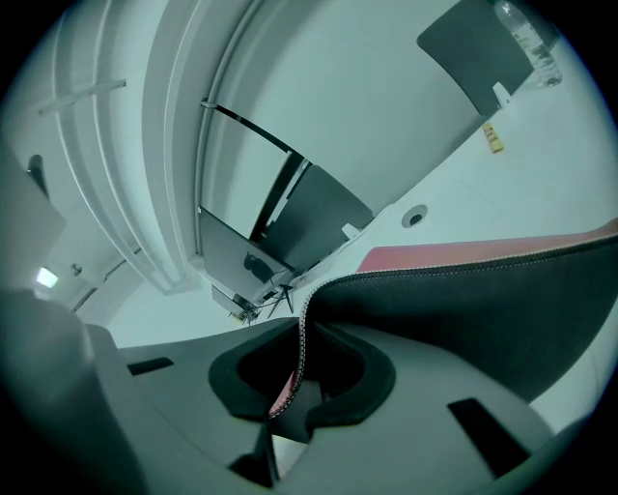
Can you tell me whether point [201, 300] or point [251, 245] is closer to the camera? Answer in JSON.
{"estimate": "point [251, 245]"}
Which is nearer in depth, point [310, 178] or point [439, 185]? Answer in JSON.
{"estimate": "point [439, 185]"}
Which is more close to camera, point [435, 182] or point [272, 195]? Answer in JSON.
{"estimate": "point [435, 182]"}
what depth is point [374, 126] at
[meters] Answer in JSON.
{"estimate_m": 0.443}
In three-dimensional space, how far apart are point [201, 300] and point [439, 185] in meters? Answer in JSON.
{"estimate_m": 2.976}
